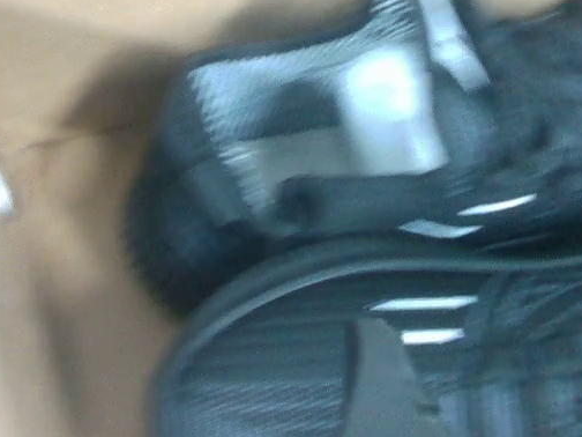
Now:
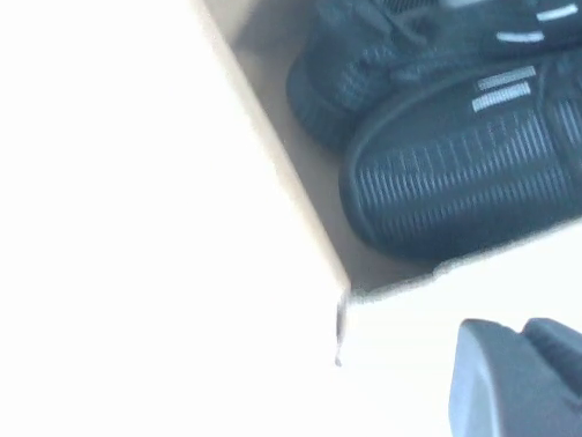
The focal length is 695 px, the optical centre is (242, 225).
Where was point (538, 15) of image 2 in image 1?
[462, 213]
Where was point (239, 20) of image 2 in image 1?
[61, 104]
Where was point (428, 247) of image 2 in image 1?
out of view
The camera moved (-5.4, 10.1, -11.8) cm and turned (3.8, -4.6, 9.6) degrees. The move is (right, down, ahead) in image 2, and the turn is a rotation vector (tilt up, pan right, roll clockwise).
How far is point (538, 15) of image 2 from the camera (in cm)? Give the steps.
Match in image 1: (462, 213)
Lens distortion: small
Corrected for the turn = (462, 213) rotated by (-3.8, 4.6, -9.6) degrees = (523, 217)
Disparity in y = 217 − 15 = 202 px
Pixels from centre = 217 − 225 = -8 px
Depth = (focal length × move down − pixels from centre × move ahead) ÷ disparity = (695 × 10.1 − (-8) × (-11.8)) ÷ 202 = (7019.5 − 94.4) ÷ 202 = 6925.1 ÷ 202 = 34.3 cm
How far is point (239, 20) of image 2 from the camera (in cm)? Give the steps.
Match in image 1: (61, 104)
Lens distortion: small
Corrected for the turn = (61, 104) rotated by (-3.8, 4.6, -9.6) degrees = (107, 179)
Disparity in y = 179 − 20 = 159 px
Pixels from centre = 179 − 225 = -46 px
Depth = (focal length × move down − pixels from centre × move ahead) ÷ disparity = (695 × 10.1 − (-46) × (-11.8)) ÷ 159 = (7019.5 − 542.8) ÷ 159 = 6476.7 ÷ 159 = 40.7 cm
